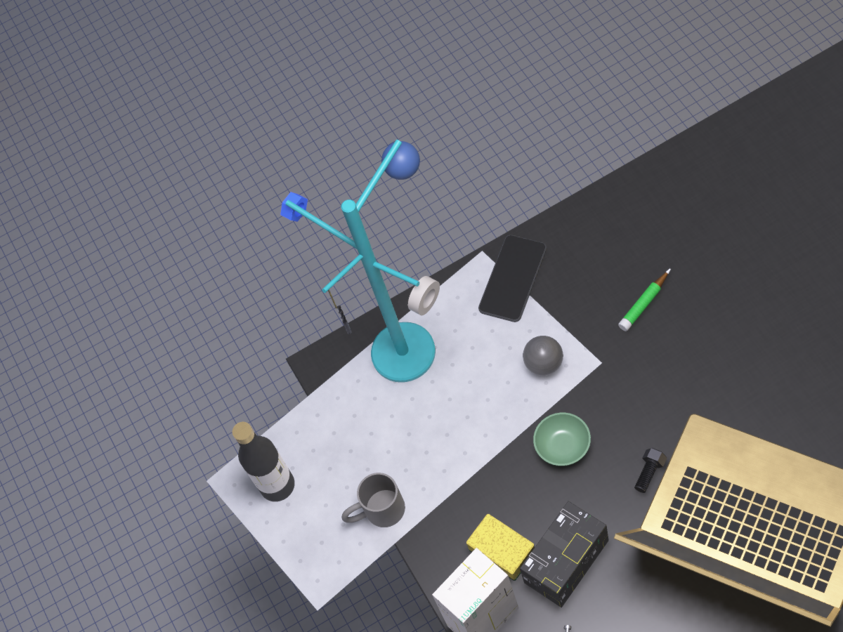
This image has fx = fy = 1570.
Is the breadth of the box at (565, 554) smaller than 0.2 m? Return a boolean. True
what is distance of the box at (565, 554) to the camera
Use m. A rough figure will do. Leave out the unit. 2.4
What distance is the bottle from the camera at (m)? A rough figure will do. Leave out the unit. 2.4
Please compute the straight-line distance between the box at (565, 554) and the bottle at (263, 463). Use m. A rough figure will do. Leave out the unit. 0.5
